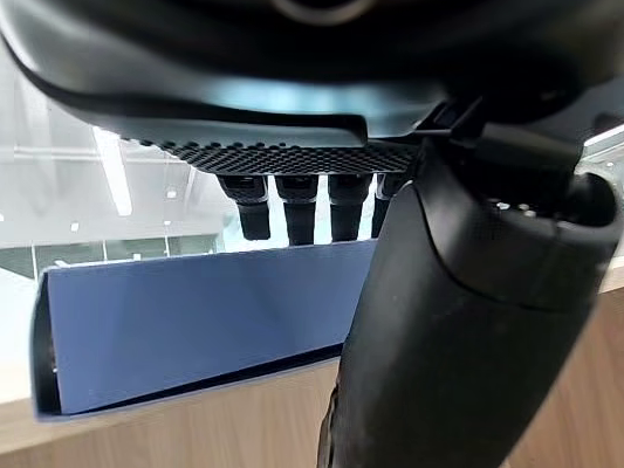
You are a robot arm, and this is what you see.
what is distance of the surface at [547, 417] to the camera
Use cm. 54.3 centimeters
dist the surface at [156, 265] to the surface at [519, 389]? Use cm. 9.2 centimeters
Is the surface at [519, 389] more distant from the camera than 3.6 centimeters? yes
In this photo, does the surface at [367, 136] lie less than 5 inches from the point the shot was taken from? yes
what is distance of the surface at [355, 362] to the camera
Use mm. 75 millimeters
